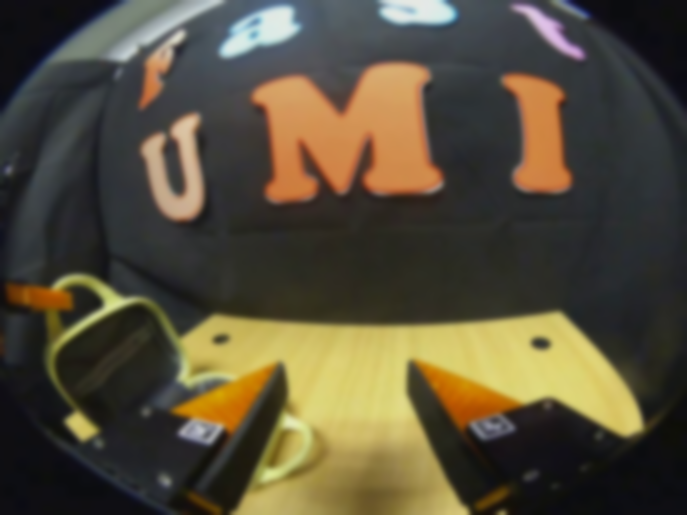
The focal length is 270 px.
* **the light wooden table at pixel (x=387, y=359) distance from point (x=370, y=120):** 22.2in
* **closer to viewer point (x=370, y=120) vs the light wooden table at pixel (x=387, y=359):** Point (x=370, y=120)
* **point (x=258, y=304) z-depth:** 27.2in
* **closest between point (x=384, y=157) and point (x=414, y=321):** Point (x=384, y=157)
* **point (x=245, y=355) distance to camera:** 22.5in
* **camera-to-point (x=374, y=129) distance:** 17.3in
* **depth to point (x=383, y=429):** 13.2in
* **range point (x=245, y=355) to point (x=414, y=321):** 17.2in
